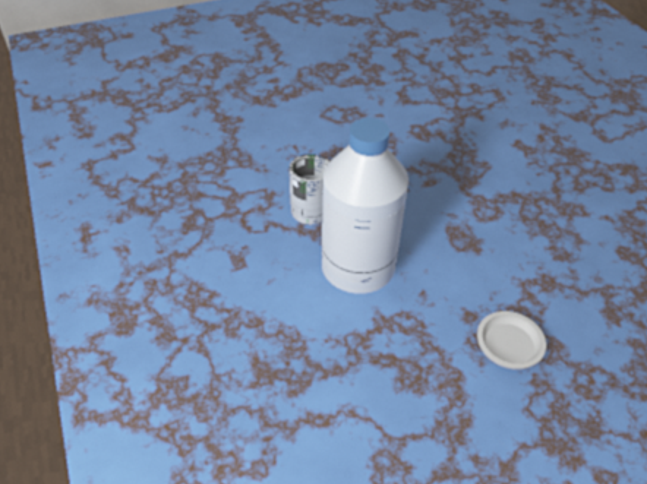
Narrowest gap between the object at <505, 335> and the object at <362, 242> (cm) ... 8.9cm
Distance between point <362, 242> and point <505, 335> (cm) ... 14.7cm
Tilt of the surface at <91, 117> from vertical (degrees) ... 90 degrees
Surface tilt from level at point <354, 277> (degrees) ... 90 degrees
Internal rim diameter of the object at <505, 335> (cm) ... 4.8cm
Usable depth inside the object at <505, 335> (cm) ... 0.7cm
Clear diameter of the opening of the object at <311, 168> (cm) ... 3.5cm
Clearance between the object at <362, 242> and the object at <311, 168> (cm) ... 3.0cm
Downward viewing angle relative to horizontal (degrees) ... 47 degrees
